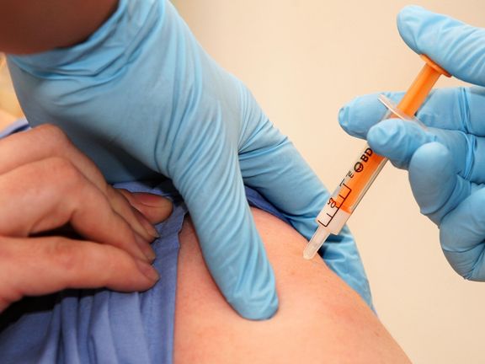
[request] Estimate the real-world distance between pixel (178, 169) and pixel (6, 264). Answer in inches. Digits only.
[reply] 3
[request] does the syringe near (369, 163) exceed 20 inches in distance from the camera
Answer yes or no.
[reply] No
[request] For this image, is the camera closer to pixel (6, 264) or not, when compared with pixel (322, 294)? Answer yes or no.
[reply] Yes
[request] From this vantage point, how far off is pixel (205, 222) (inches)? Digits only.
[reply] 13
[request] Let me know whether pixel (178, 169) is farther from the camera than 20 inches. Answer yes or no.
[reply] No
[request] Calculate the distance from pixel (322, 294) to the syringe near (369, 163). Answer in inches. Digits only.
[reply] 2
